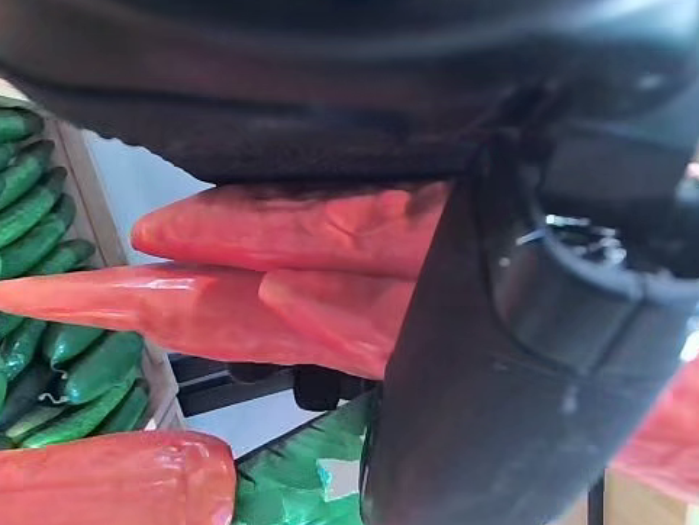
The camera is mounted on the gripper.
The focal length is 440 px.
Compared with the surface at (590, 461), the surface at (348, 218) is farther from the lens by 0.036 m.
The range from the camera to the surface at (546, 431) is 0.063 m.
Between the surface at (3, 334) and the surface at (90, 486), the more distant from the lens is the surface at (3, 334).
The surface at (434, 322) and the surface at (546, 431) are 0.023 m apart.
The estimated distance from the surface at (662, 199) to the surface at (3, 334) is 0.497 m.
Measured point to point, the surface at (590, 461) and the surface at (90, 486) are 0.112 m apart.
